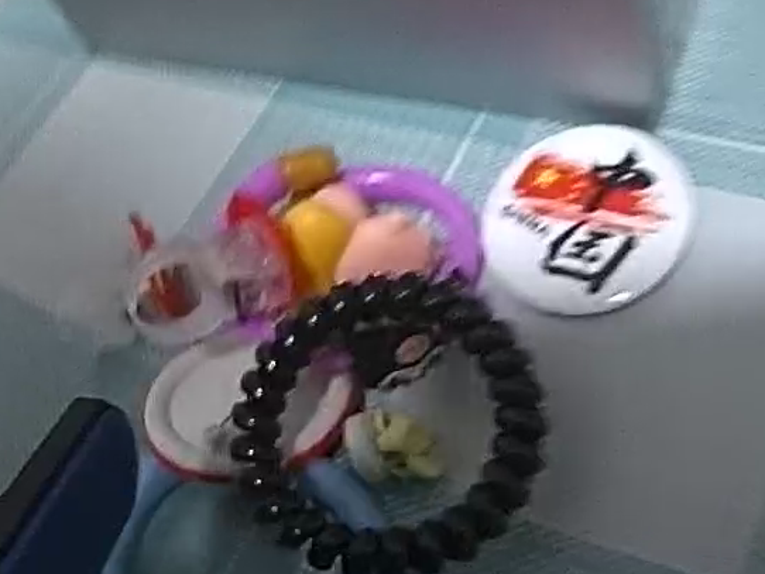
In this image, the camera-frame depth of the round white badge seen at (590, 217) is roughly 16.7 cm.
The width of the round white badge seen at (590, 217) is 4.2 cm.
